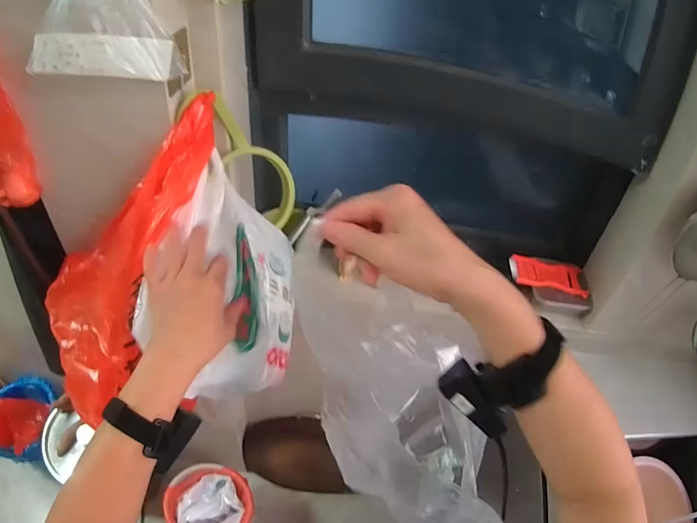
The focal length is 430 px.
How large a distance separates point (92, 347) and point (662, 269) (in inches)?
35.01

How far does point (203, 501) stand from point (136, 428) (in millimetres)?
955

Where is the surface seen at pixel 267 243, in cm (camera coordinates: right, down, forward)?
(-9.8, -2.2, 51.9)

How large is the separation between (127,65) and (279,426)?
1.107 meters

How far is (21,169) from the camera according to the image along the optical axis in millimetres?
434

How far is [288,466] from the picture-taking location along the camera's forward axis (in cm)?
125.9

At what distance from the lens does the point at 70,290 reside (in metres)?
0.518

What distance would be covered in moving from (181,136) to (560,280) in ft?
2.301

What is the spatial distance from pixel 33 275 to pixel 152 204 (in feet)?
1.009

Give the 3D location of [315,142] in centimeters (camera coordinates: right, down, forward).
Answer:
(-7.0, -27.1, 96.4)

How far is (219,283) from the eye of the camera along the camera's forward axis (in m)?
0.404

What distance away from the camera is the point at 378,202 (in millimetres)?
310

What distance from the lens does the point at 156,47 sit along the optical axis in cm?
34.8

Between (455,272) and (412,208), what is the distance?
0.174 ft

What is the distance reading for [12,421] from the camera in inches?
36.15

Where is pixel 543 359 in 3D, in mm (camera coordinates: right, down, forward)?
(141, 65, 281)

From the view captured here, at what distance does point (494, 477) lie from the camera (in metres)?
0.805

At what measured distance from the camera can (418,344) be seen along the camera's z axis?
40.6 centimetres
